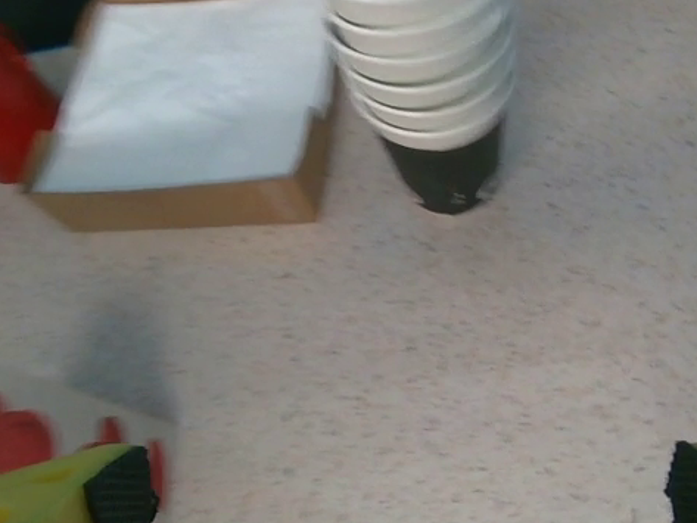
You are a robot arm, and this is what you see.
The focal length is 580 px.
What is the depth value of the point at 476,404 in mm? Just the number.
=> 331
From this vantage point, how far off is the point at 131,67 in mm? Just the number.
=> 477
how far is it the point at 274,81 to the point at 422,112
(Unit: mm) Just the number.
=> 187
